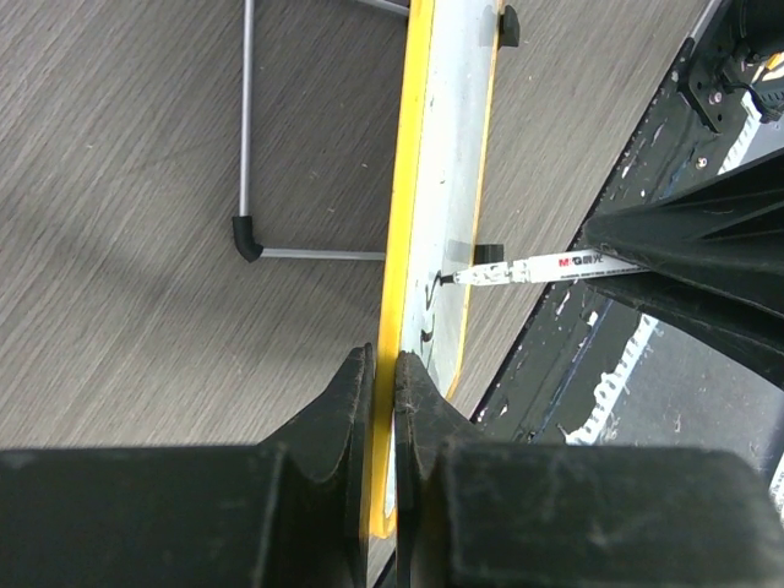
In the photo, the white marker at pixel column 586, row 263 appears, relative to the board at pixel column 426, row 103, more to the right.
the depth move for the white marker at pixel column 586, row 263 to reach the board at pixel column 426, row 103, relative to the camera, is closer
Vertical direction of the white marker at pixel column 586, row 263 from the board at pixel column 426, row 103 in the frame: down
